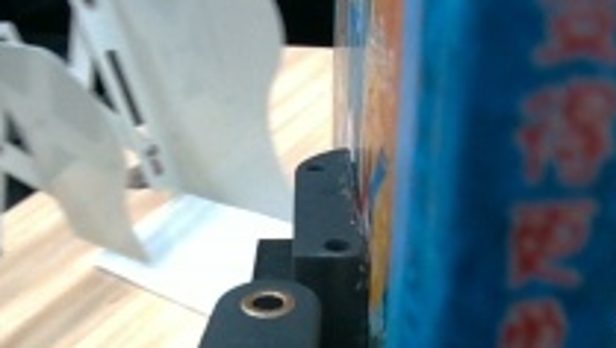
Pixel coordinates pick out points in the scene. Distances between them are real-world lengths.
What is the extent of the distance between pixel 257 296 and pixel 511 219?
44 millimetres

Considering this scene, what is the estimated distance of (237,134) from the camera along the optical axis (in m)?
0.392

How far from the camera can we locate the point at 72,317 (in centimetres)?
37.5

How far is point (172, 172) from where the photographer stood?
1.512 ft

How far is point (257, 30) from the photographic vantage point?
1.107 feet

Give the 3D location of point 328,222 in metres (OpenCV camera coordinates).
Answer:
(0.003, 0.008, 0.097)

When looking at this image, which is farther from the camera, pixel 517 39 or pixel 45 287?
pixel 45 287

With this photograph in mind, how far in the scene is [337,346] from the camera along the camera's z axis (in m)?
0.085

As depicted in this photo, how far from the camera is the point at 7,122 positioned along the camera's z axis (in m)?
0.383

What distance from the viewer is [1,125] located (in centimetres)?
38.0

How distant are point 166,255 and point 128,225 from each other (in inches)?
1.76

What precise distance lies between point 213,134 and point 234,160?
0.068 ft

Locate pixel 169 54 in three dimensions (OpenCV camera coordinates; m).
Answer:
(-0.083, -0.071, 0.394)

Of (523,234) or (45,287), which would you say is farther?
(45,287)

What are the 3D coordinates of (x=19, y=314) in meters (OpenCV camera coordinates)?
(-0.174, 0.085, 0.388)

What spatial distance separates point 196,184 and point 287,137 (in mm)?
101

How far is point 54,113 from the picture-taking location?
1.130 ft

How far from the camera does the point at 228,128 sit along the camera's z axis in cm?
39.5

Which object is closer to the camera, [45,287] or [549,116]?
[549,116]

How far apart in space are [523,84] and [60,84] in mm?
317
